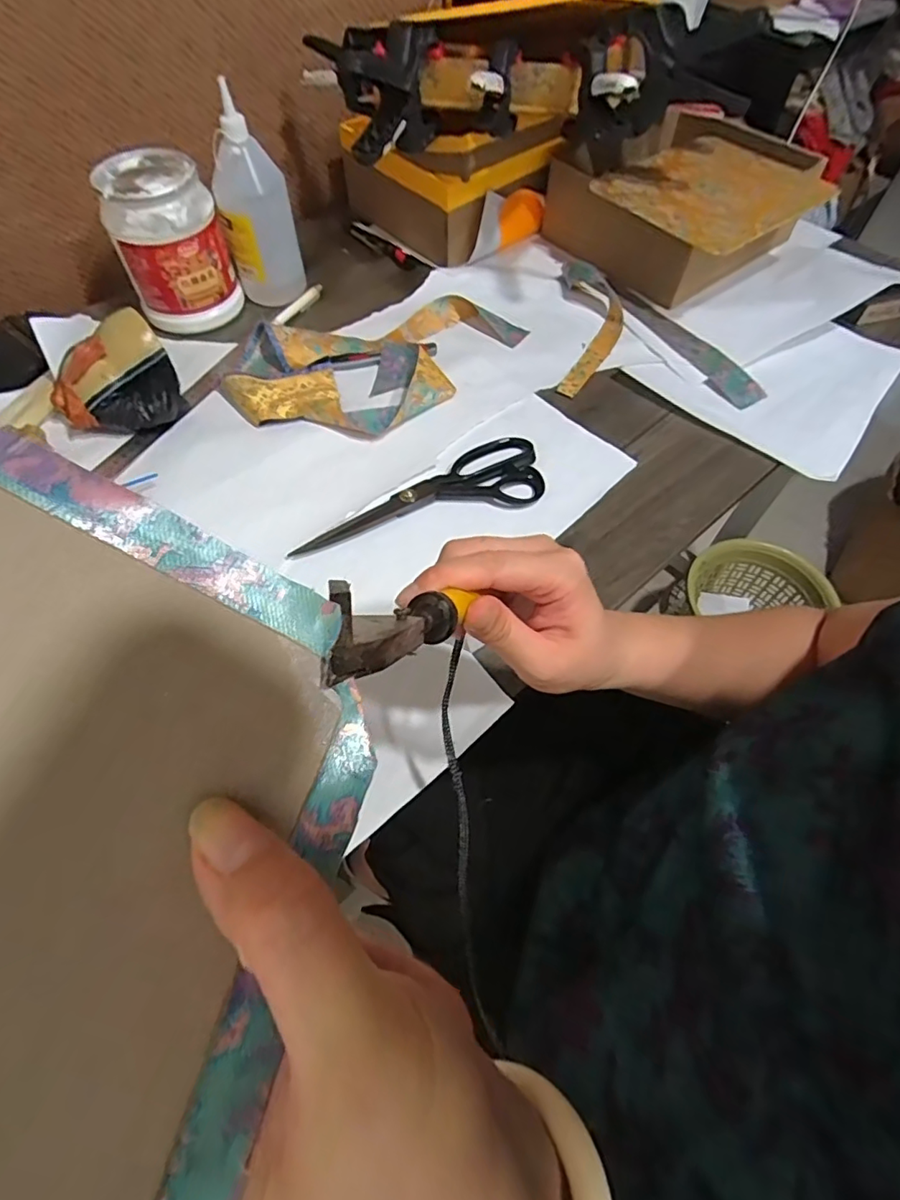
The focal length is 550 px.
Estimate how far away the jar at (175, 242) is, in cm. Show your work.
Opposite edges: (129, 149), (212, 331)
Actual span across the line of sight: about 21.3 cm
Span in pixels = sqrt((212 - 129)^2 + (331 - 149)^2) = 200 px
Depth = focal length * actual span / span in pixels = 550 * 21.3 / 200 = 58.6 cm
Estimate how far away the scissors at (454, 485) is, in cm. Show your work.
Opposite edges: (287, 555), (541, 498)
Actual span across the line of sight: about 23.5 cm
Span in pixels = sqrt((541 - 287)^2 + (555 - 498)^2) = 260 px
Depth = focal length * actual span / span in pixels = 550 * 23.5 / 260 = 49.7 cm
